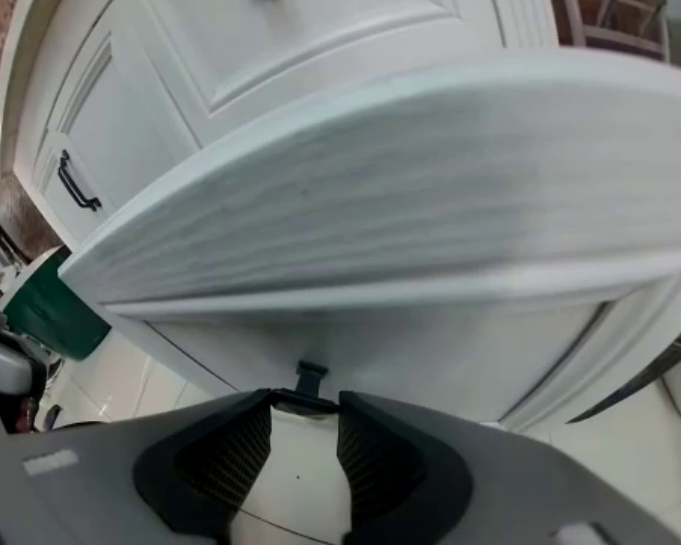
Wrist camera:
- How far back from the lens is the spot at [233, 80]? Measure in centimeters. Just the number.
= 15.8
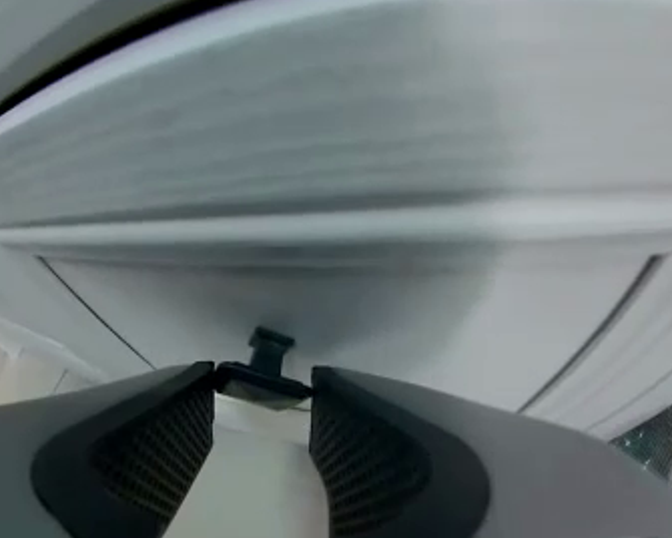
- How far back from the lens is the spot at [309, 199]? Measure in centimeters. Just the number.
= 6.0
